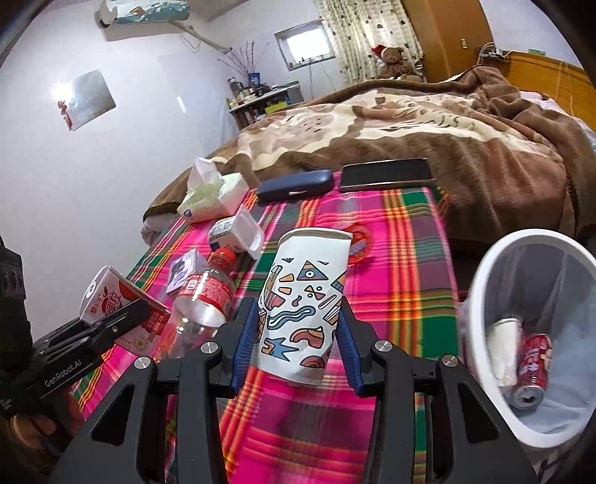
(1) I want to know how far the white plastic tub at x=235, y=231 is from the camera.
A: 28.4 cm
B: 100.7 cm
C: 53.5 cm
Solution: A
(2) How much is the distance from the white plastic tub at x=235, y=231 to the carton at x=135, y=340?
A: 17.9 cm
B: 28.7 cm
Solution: A
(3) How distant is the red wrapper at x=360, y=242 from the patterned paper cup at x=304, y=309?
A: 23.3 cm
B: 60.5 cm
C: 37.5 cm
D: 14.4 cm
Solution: D
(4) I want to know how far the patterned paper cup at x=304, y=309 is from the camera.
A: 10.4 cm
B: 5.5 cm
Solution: A
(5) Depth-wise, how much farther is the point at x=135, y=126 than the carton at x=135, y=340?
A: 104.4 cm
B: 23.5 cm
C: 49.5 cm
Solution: A
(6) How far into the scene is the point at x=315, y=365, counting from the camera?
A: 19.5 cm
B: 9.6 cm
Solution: B
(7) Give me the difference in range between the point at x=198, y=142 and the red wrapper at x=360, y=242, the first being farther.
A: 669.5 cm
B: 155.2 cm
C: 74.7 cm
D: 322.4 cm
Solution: B
